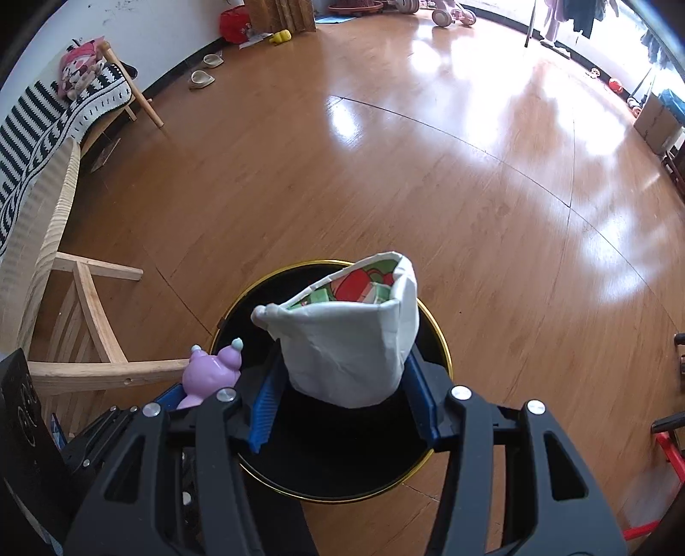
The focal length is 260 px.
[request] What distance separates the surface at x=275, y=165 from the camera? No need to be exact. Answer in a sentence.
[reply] Measured from the camera, the surface at x=275, y=165 is 0.66m away.
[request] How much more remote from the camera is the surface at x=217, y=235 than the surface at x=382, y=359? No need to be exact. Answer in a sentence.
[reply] Depth-wise, the surface at x=217, y=235 exceeds the surface at x=382, y=359 by 0.52m.
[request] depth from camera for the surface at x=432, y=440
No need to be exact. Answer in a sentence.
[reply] The surface at x=432, y=440 is at a depth of 0.06m.
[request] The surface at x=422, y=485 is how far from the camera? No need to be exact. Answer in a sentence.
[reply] From the lens, the surface at x=422, y=485 is about 0.37m away.
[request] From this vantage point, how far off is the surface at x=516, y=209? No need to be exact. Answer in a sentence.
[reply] The surface at x=516, y=209 has a depth from the camera of 0.54m.
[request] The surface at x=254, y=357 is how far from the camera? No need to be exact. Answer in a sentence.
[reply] The surface at x=254, y=357 is at a depth of 0.27m.
